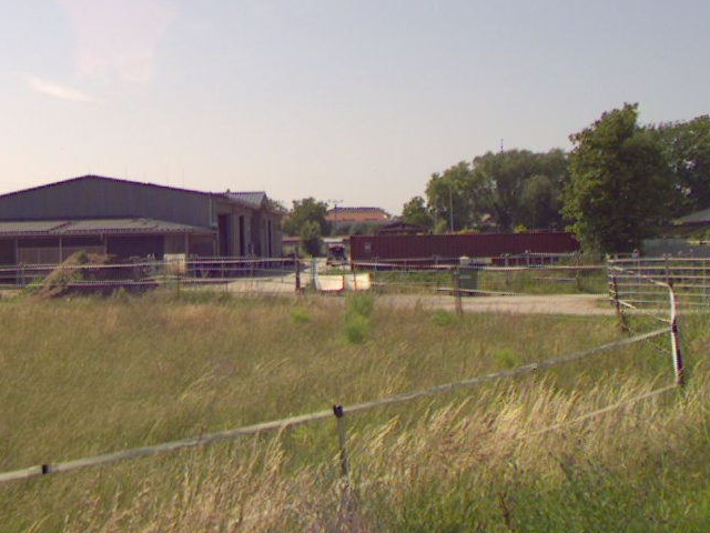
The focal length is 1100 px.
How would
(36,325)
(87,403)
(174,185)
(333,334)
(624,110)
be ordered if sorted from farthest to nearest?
(174,185) → (624,110) → (36,325) → (333,334) → (87,403)

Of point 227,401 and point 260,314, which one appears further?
point 260,314

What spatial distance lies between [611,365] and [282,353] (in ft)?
20.4

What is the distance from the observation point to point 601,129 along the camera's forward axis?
57625 mm

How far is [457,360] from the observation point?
2026 centimetres

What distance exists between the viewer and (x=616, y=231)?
59.0m

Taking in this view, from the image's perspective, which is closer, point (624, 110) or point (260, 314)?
point (260, 314)

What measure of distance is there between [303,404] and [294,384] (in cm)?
217

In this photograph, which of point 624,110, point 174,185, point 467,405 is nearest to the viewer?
point 467,405

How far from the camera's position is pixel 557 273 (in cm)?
5385

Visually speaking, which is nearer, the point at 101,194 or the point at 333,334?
the point at 333,334

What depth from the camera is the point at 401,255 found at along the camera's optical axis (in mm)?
61361

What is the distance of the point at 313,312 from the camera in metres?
29.2

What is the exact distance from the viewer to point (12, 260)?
72005 mm

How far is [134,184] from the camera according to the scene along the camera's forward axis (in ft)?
235

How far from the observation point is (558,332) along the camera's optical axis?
2369 centimetres

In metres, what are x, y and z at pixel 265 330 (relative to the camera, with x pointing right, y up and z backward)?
(-2.06, -1.40, -25.32)

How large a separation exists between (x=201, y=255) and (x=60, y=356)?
1800 inches

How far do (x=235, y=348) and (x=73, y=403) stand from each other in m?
7.68

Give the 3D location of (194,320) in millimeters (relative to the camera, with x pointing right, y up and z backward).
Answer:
(-4297, -1403, -29361)

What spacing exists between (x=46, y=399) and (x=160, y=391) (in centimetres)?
209

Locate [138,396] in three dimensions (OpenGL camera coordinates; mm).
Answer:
(-3210, -1864, -16133)

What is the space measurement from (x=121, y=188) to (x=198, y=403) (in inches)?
2266
